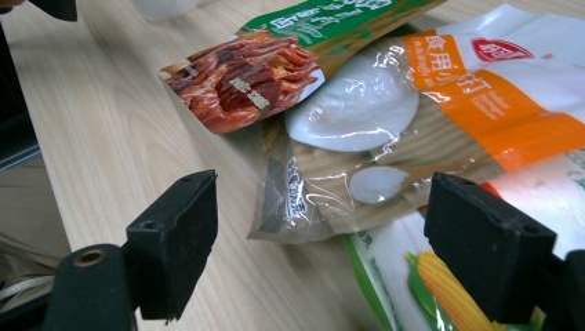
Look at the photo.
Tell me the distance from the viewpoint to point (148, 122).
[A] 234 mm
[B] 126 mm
[A]
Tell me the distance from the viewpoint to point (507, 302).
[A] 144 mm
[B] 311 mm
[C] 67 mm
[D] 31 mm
[C]
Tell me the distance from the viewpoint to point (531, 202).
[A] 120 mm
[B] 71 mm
[A]
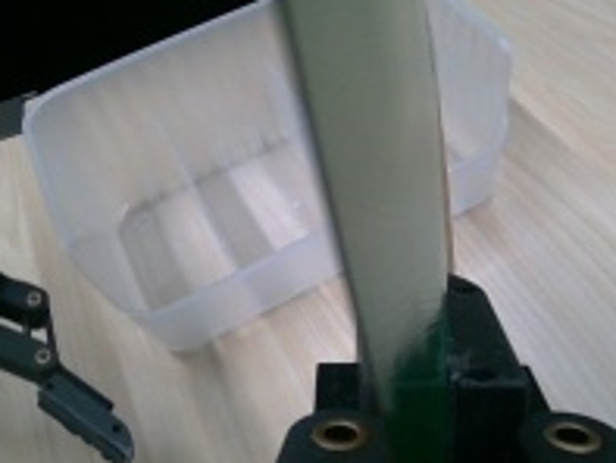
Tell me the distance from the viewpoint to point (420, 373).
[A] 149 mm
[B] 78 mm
[B]
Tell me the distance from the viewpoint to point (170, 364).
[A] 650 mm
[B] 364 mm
[B]
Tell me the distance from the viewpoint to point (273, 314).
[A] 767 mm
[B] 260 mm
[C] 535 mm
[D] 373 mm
[D]
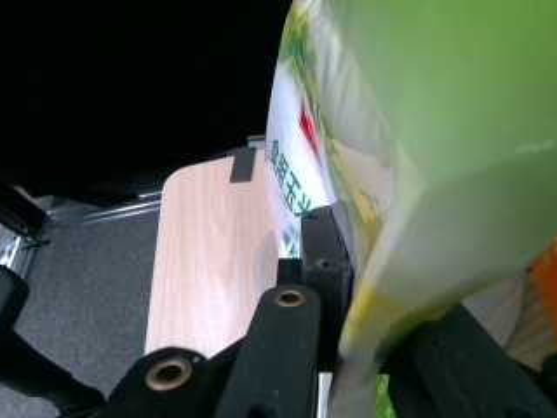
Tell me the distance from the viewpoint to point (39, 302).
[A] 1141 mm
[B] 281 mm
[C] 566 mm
[A]
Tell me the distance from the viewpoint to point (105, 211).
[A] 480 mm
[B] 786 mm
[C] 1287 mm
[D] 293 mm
[C]
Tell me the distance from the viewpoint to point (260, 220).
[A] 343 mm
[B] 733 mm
[A]
